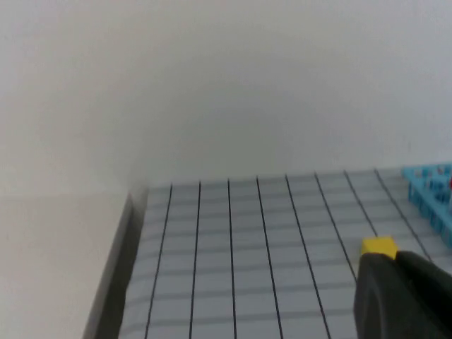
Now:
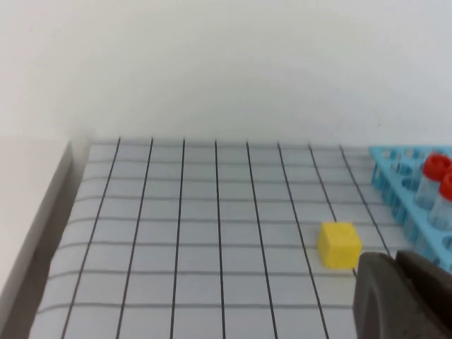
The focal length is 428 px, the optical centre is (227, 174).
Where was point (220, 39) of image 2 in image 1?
[250, 91]
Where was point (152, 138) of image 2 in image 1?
[200, 181]
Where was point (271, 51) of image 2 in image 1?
[297, 94]
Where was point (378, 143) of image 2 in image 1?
[412, 163]
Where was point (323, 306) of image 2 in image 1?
hidden
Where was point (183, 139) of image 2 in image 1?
[228, 179]
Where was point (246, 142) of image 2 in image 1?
[285, 175]
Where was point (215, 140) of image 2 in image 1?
[257, 177]
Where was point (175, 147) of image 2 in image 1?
[221, 187]
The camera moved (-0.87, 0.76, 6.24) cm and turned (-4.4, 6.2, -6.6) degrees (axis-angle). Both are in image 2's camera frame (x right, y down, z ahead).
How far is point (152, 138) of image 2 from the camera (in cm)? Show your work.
Same point in image 1: (200, 181)
Lens distortion: small
With the camera's turn undone = (200, 181) rotated by (4.4, -6.2, 6.6) degrees = (154, 142)
Shift in y = 142 - 138 = 4 px, too small to triangulate
Depth by eye: about 73.3 cm
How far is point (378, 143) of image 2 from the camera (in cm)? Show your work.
Same point in image 1: (412, 163)
Lens distortion: small
With the camera's turn undone = (412, 163) rotated by (4.4, -6.2, 6.6) degrees = (362, 149)
Shift in x = 362 - 378 = -16 px
Pixels from centre = 362 - 227 = 135 px
Depth = (focal length * move right - pixels from centre * move ahead) / shift = (428 * (-0.87) - 135 * 6.24) / (-16) = (-372.36 - 842.4) / (-16) = -1214.76 / (-16) = 75.9 cm
